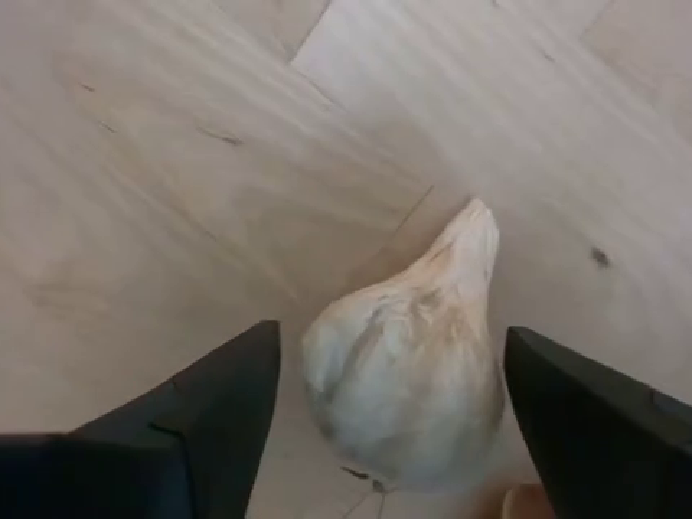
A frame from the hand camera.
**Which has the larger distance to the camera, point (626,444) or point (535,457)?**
point (535,457)

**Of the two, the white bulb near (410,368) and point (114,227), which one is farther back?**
point (114,227)

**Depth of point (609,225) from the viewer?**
11.8cm

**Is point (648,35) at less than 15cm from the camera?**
yes

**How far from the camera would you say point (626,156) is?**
11.4cm

